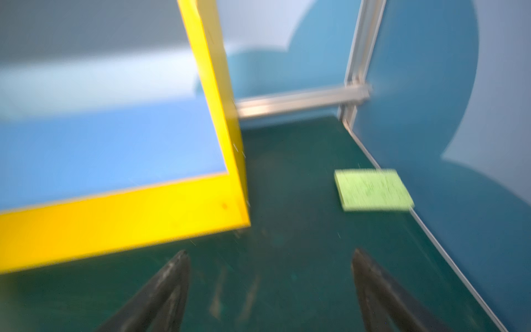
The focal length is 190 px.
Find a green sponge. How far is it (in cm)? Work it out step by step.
Pixel: (371, 189)
Edges: (338, 190), (406, 190)
Apparent size = 406 - 338 = 68 px
Physical size ≈ 12.1 cm
Distance = focal length · physical size / apparent size = 190 · 12.1 / 68 = 33.8 cm
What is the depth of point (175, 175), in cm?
23.9
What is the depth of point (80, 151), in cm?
29.0
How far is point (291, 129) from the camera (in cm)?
53.0
